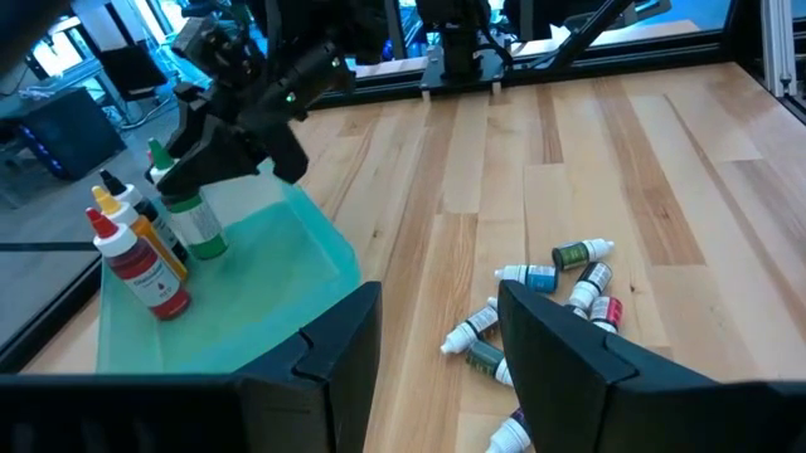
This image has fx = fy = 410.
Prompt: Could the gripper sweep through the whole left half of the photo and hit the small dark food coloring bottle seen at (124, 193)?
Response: yes

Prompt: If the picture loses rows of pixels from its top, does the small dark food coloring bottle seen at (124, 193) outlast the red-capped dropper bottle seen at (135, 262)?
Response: no

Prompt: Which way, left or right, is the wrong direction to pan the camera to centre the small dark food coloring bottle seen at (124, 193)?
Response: right

